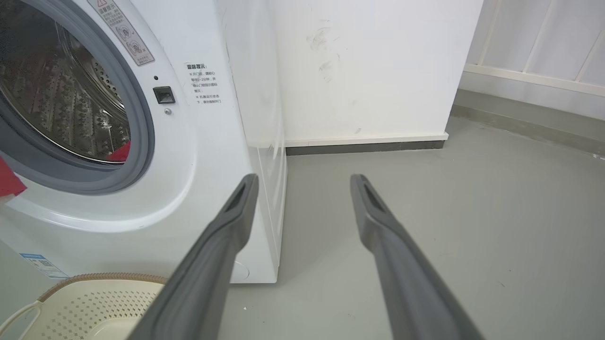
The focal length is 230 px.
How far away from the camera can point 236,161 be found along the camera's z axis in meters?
0.34

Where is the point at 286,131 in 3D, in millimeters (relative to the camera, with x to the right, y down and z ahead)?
(-60, -146, 981)

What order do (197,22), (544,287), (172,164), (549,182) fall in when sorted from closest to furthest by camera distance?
(197,22)
(172,164)
(544,287)
(549,182)

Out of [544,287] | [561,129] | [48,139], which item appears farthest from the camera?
[561,129]

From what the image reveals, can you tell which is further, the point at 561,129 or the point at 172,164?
the point at 561,129

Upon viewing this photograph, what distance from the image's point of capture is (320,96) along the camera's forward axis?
0.88m

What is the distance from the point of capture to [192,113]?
0.963ft

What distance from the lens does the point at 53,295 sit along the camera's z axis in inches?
16.69

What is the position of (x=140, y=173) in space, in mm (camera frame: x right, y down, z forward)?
(-264, 13, 379)

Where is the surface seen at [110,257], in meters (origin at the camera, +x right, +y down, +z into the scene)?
(-0.411, 0.199, 0.489)

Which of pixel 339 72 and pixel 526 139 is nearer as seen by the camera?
pixel 339 72

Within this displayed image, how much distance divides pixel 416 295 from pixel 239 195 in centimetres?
7.1

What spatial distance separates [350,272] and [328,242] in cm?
10.2

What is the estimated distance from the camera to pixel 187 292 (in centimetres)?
6.0

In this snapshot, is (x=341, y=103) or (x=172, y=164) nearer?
(x=172, y=164)

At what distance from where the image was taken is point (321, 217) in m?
0.74

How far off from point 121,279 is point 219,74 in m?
0.46

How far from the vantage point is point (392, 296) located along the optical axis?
0.07m

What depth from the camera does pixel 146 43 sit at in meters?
0.27

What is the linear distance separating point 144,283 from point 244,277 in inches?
7.74

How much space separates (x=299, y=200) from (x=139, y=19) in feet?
2.13

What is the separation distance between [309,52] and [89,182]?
27.69 inches

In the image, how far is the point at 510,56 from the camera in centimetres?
112.9
